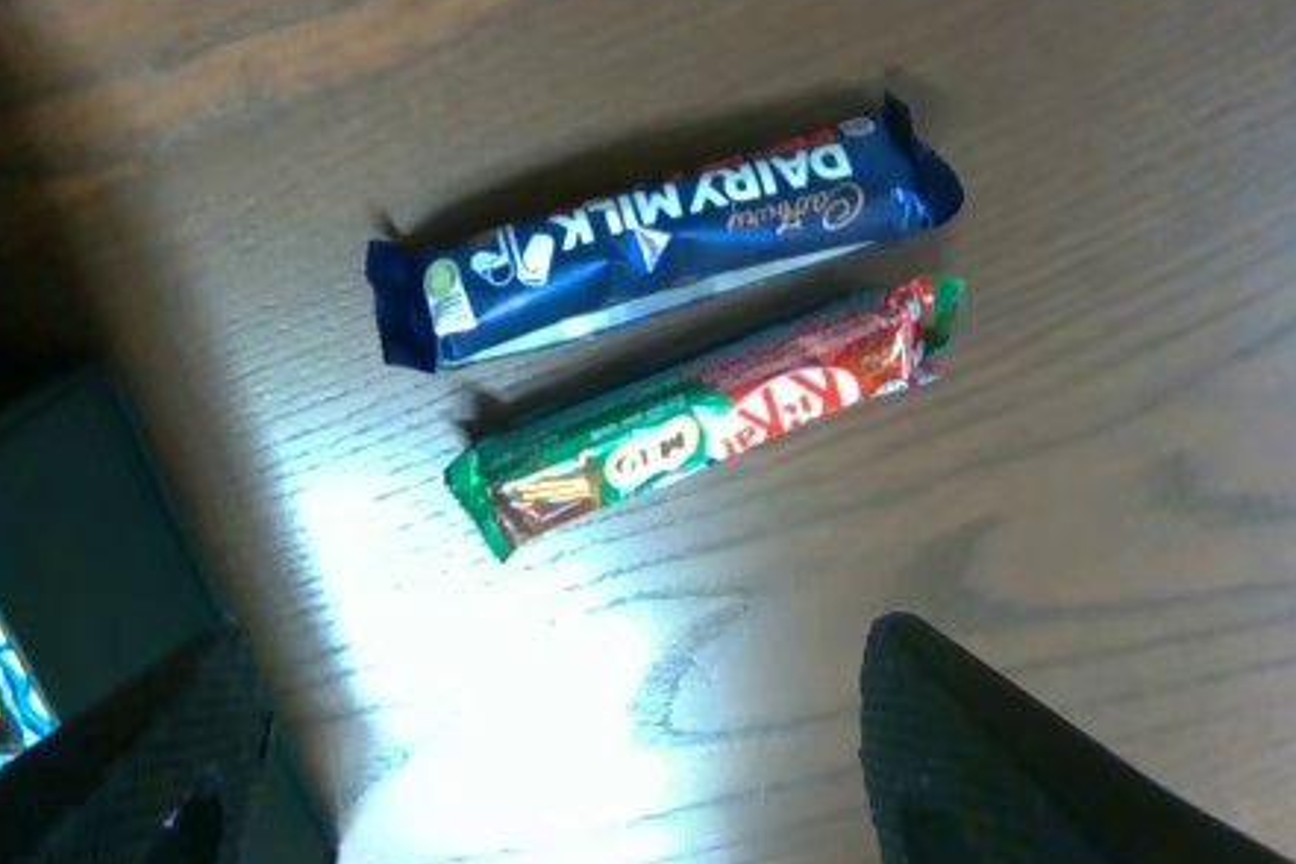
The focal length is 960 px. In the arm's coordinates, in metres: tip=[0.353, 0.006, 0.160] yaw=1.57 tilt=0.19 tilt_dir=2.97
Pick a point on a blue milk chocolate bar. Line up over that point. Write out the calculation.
Blue milk chocolate bar: at (565, 274)
Going straight down, the gripper lands at: (530, 340)
Offset right in the image: about 0.008 m
Offset up in the image: about 0.018 m
Image right, in the arm's axes = (cos(yaw), sin(yaw)) = (cos(1.57), sin(1.57)) = (0.001, 1.000)
Image up, in the arm's axes = (-sin(yaw), cos(yaw)) = (-1.000, 0.001)
Move = offset right * image right + offset up * image up = 0.008 * (0.001, 1.000) + 0.018 * (-1.000, 0.001) = (-0.018, 0.008) m
New position = tip + move = (0.353, 0.006) + (-0.018, 0.008) = (0.335, 0.014) m
Distance to move = sqrt((-0.018)^2 + 0.008^2) = 0.01970 m
Lined up before moving (within 0.02 m)? 0.01970 < 0.02, so yes
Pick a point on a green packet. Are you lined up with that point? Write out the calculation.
Green packet: at (624, 445)
Going straight down, the gripper lands at: (530, 340)
Offset right in the image: about 0.024 m
Offset up in the image: about -0.028 m
Image right, in the arm's axes = (cos(yaw), sin(yaw)) = (cos(1.57), sin(1.57)) = (0.001, 1.000)
Image up, in the arm's axes = (-sin(yaw), cos(yaw)) = (-1.000, 0.001)
Move = offset right * image right + offset up * image up = 0.024 * (0.001, 1.000) + (-0.028) * (-1.000, 0.001) = (0.028, 0.024) m
New position = tip + move = (0.353, 0.006) + (0.028, 0.024) = (0.381, 0.030) m
Distance to move = sqrt(0.028^2 + 0.024^2) = 0.037 m
Lined up (within 0.02 m)? 0.037 >= 0.02, so no
